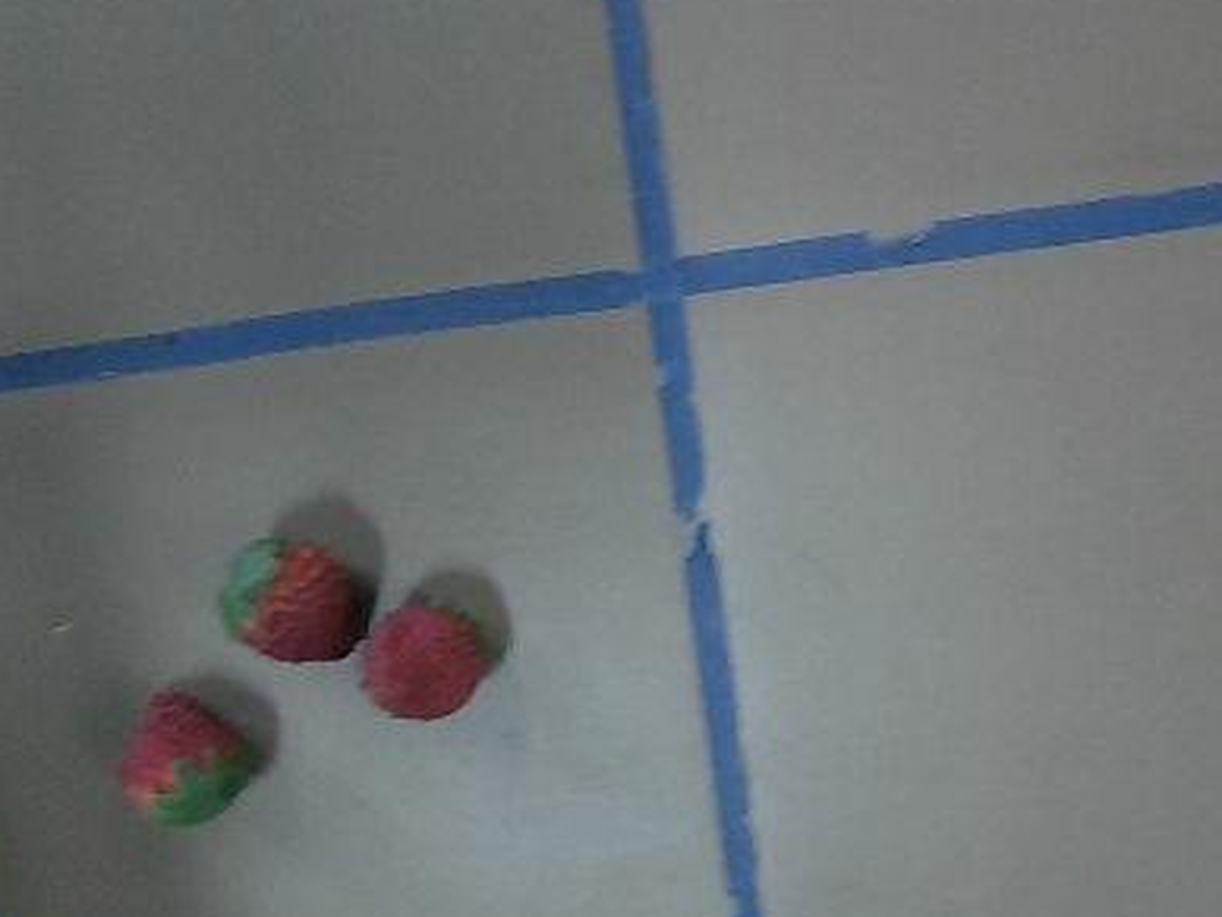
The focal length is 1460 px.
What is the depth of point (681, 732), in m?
0.40
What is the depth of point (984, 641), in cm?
38.6
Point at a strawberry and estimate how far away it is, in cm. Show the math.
Location: (187, 767)
Edge pixels: (136, 731), (232, 803)
Size in pixels = √((232 - 136)² + (803 - 731)²) = 120 px
Real size ≈ 3.2 cm
Distance from the camera = focal length × real size / size in pixels = 1460 × 3.2 / 120 = 38.9 cm
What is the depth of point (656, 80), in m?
0.36
